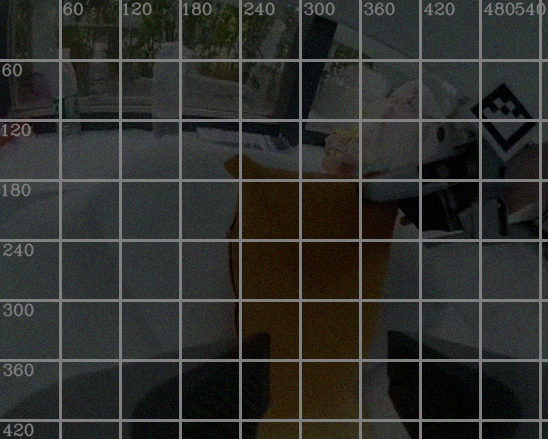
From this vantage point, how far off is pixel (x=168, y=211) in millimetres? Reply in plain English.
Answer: I'd estimate 345 mm.
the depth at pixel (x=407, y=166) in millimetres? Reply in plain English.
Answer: I'd estimate 189 mm.
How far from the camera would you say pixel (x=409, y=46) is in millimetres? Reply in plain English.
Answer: I'd estimate 539 mm.
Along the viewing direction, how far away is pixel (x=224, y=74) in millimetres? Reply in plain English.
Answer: Depth: 762 mm.
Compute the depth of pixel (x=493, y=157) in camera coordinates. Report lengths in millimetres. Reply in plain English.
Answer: That's 139 mm.
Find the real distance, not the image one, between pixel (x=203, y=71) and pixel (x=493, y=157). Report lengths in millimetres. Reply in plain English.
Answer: Around 880 mm.
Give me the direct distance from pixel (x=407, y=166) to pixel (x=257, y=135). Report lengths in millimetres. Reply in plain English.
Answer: 544 mm
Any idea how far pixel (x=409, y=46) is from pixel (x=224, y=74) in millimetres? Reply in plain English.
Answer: It's about 621 mm.
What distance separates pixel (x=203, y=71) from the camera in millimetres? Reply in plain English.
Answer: Maybe 745 mm.
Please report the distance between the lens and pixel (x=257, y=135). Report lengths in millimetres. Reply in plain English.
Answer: About 667 mm from the camera.
